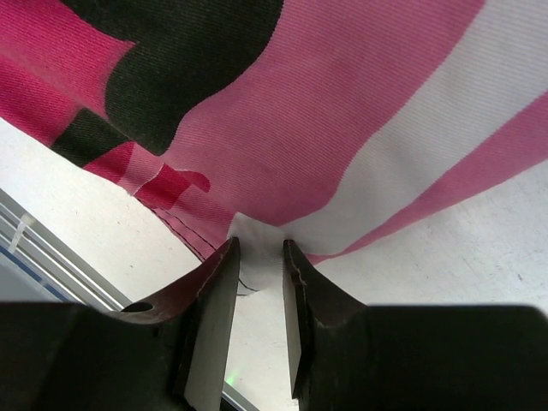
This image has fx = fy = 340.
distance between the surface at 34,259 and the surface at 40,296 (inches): 2.4
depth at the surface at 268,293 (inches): 7.3
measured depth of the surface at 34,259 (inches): 11.1
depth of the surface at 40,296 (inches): 12.6
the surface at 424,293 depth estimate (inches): 5.7
